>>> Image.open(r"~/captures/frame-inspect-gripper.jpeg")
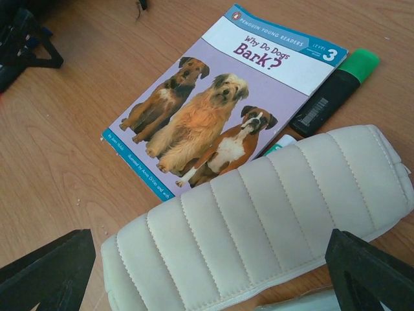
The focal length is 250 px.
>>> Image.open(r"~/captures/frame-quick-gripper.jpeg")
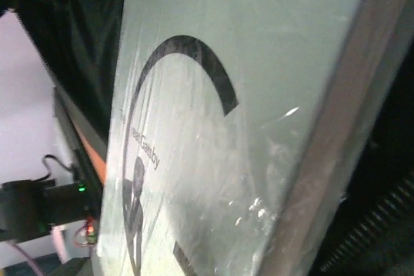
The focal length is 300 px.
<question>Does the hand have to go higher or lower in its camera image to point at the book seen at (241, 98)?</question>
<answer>up</answer>
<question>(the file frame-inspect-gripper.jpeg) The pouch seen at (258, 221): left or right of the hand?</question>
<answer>right</answer>
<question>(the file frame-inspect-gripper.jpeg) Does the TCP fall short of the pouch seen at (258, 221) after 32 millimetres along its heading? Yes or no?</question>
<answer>yes</answer>
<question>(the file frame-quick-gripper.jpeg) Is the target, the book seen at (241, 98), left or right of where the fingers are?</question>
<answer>right</answer>
